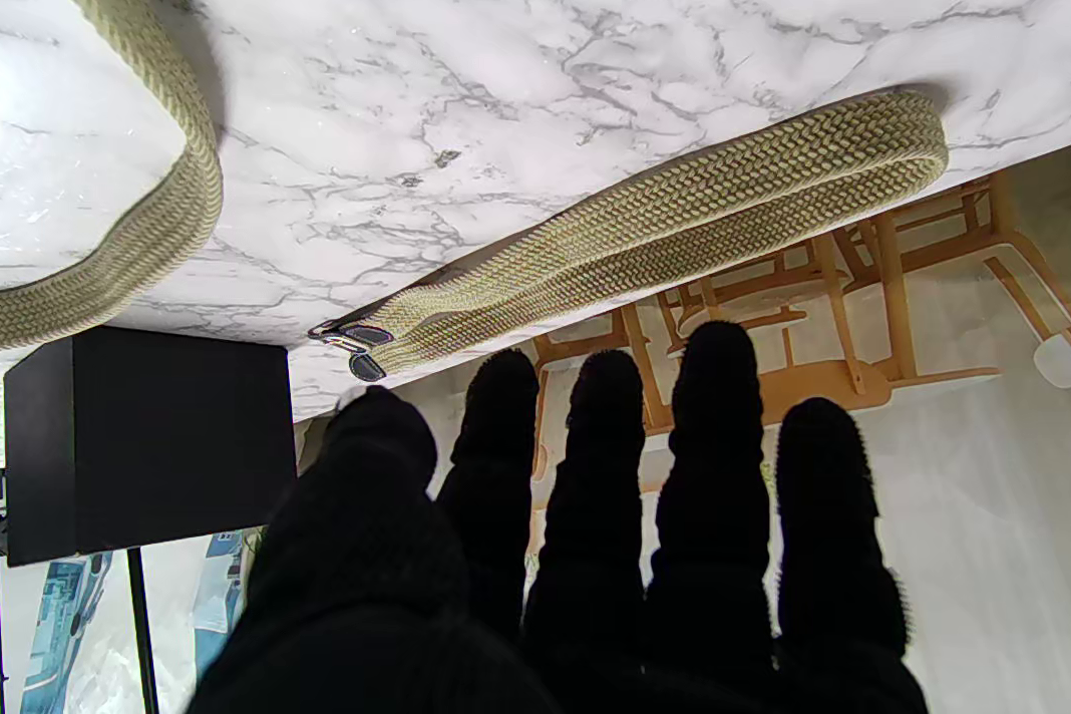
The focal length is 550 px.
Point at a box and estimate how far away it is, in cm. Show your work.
Position in the image: (149, 434)
Opposite edges: (132, 330), (151, 544)
Span in the image = √((151 - 132)² + (544 - 330)²) = 215 px
True span ≈ 14.4 cm
Distance = focal length × true span / span in the image = 550 × 14.4 / 215 = 36.8 cm
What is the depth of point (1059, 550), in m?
0.47
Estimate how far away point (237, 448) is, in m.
0.42
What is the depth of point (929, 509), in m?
0.51
